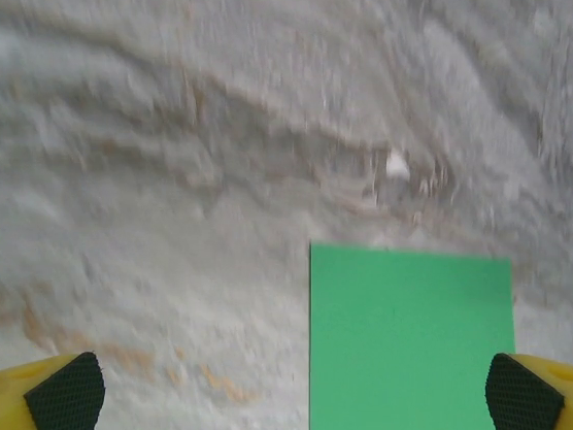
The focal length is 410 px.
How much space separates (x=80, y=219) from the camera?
16.2 cm

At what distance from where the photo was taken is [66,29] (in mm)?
170

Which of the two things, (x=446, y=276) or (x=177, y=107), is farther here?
(x=446, y=276)

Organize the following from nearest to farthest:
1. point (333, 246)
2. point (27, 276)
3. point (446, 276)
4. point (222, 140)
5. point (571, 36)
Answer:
point (27, 276) → point (222, 140) → point (333, 246) → point (446, 276) → point (571, 36)

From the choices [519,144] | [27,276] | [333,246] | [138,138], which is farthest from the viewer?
[519,144]

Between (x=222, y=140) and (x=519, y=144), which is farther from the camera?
(x=519, y=144)

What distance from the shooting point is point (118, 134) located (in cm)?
17.4

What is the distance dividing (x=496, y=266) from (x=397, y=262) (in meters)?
0.106

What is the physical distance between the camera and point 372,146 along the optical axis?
10.00 inches

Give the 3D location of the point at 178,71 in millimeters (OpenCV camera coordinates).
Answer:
(-51, -68, 193)

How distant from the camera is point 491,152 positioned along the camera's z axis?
12.75 inches

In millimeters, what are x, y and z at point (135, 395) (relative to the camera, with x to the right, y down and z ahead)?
(-61, 73, 161)

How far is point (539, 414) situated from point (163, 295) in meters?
0.142

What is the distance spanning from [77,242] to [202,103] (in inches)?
3.39

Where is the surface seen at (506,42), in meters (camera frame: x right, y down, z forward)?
(0.199, -0.155, 0.364)

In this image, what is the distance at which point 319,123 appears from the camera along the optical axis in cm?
23.5

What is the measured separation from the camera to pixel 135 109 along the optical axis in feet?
0.590

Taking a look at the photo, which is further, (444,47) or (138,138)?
(444,47)

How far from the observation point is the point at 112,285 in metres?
0.164

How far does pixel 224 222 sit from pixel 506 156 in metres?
0.261

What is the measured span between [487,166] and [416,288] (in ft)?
0.427

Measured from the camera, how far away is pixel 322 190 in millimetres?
228

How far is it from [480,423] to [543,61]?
0.343 m
